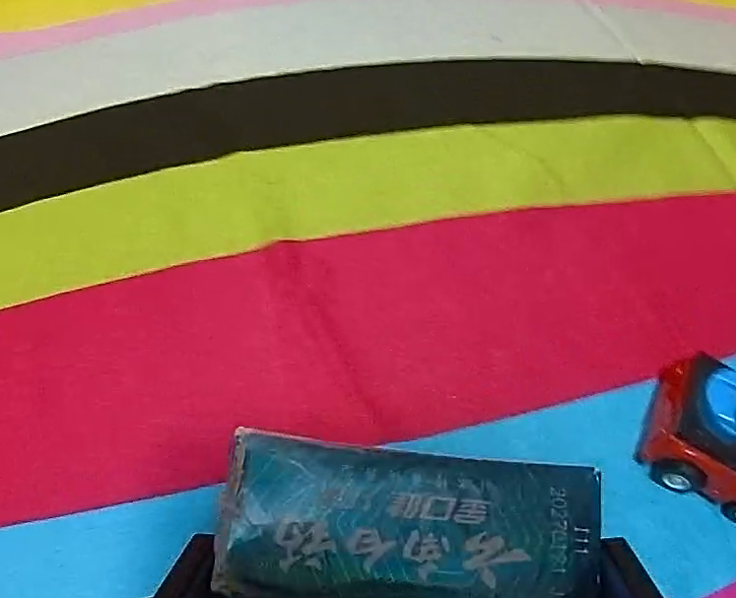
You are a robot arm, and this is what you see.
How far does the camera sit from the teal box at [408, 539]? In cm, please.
9.6 cm, roughly.

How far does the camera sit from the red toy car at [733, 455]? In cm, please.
12.8 cm, roughly.

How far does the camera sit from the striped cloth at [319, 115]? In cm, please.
21.2 cm, roughly.

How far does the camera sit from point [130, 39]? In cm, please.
23.7 cm, roughly.

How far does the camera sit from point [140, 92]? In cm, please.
21.6 cm, roughly.

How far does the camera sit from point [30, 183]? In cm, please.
18.8 cm, roughly.

